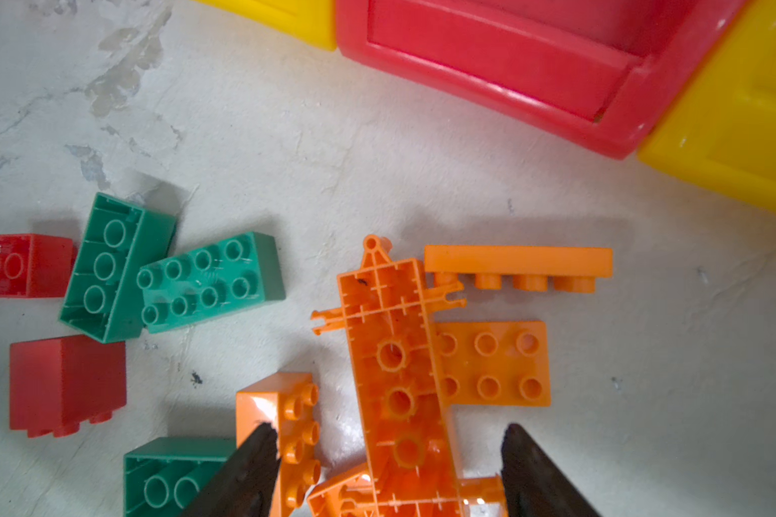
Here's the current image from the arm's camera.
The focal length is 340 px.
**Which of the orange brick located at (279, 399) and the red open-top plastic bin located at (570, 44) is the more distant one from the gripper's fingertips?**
the red open-top plastic bin

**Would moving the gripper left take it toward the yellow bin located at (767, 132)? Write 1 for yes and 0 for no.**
0

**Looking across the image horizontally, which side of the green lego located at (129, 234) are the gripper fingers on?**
right

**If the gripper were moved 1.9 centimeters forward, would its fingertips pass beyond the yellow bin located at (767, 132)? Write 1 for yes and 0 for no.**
0

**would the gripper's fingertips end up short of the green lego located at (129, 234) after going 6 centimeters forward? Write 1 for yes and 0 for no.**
1

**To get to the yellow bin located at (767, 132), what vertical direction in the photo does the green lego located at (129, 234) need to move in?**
up

